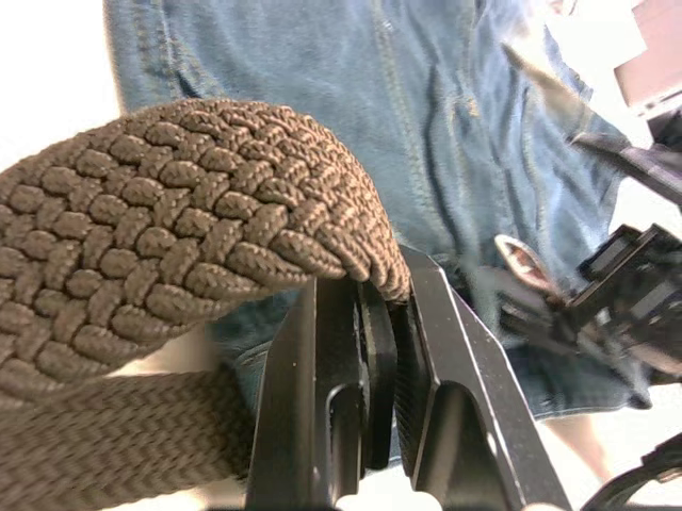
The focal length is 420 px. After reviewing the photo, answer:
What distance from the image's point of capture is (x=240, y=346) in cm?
13.4

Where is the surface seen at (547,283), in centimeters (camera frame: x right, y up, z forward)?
(11.0, -1.7, 22.2)

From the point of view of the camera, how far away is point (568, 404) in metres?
0.248

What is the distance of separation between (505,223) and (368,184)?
236 millimetres

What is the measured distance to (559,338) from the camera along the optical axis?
0.198 metres

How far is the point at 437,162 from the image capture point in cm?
25.9

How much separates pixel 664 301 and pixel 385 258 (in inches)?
6.95

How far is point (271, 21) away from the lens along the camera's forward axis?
0.214m

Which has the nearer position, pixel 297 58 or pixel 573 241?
pixel 297 58

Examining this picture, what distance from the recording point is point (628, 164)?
16.1cm

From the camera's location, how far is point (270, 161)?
0.060 meters

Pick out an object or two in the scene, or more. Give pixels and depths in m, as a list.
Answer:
- belt (212, 193): 0.057 m

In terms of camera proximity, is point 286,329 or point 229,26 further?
point 229,26

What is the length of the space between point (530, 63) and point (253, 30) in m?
0.326

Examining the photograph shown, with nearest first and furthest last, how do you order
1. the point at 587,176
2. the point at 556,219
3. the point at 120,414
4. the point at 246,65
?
1. the point at 120,414
2. the point at 246,65
3. the point at 556,219
4. the point at 587,176

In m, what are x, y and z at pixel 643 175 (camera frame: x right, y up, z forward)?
(0.118, 0.029, 0.162)

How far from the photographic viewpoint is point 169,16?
0.573ft

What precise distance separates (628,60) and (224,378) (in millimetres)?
885
